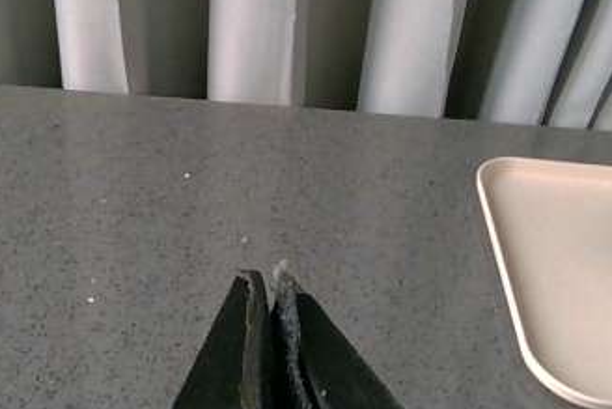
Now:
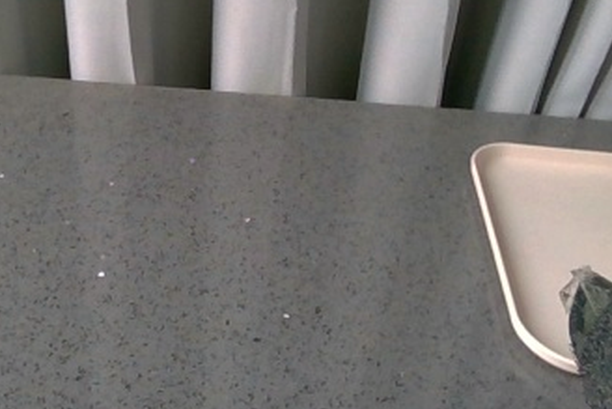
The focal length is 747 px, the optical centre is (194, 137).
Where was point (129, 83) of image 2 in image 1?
[122, 92]
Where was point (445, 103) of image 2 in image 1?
[448, 114]
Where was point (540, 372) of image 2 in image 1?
[551, 406]
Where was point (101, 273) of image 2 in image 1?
[91, 298]
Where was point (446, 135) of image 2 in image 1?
[450, 148]
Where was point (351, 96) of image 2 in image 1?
[352, 106]
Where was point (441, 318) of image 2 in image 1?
[447, 347]
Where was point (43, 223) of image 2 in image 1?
[31, 244]
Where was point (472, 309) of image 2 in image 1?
[480, 336]
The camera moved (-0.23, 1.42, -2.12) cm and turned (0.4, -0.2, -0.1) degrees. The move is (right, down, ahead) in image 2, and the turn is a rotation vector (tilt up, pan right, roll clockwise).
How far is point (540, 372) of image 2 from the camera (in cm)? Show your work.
In image 1: (551, 406)
Lens distortion: small
Without the rotation = (551, 406) rotated by (-0.4, 0.2, 0.1) degrees = (555, 413)
Shift in y = 413 - 372 = 41 px
Pixels from centre = 413 - 137 = 276 px
Depth = (focal length × move down - pixels from centre × move ahead) / shift = (747 × 1.42 - 276 × (-2.12)) / 41 = (1060.74 - (-585.12)) / 41 = 1645.86 / 41 = 40.1 cm
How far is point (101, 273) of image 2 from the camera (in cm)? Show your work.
In image 1: (91, 298)
Lens distortion: small
Without the rotation = (91, 298) rotated by (-0.4, 0.2, 0.1) degrees = (93, 303)
Shift in y = 303 - 273 = 30 px
Pixels from centre = 303 - 137 = 166 px
Depth = (focal length × move down - pixels from centre × move ahead) / shift = (747 × 1.42 - 166 × (-2.12)) / 30 = (1060.74 - (-351.92)) / 30 = 1412.66 / 30 = 47.1 cm
